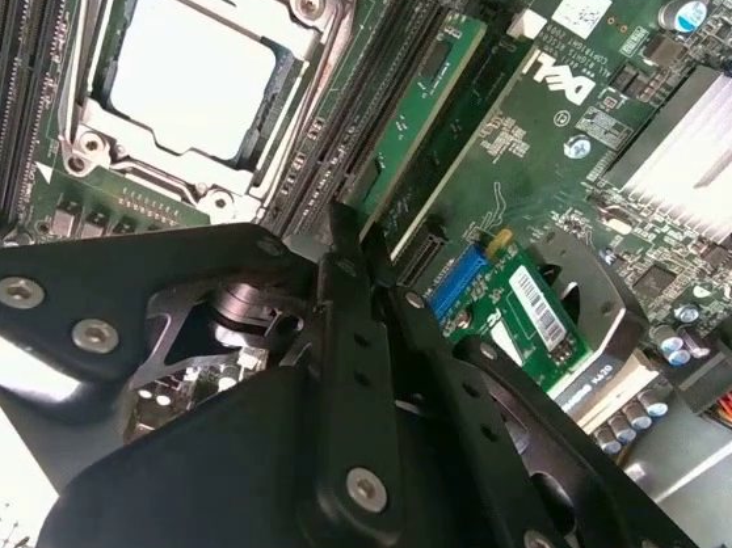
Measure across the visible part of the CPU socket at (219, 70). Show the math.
Actual size: about 7.0 cm
Endpoints: (96, 39), (320, 96)
Size in pixels = sqrt((320 - 96)^2 + (96 - 39)^2) = 231 px
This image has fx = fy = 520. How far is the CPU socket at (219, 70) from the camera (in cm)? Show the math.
Distance from the camera = focal length * actual size / size in pixels = 520 * 7.0 / 231 = 15.8 cm
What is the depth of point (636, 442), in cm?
23.6
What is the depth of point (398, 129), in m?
0.16
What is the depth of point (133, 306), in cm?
8.2
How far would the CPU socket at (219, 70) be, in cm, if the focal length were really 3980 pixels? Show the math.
Distance from the camera = focal length * actual size / size in pixels = 3980 * 7.0 / 231 = 120.6 cm
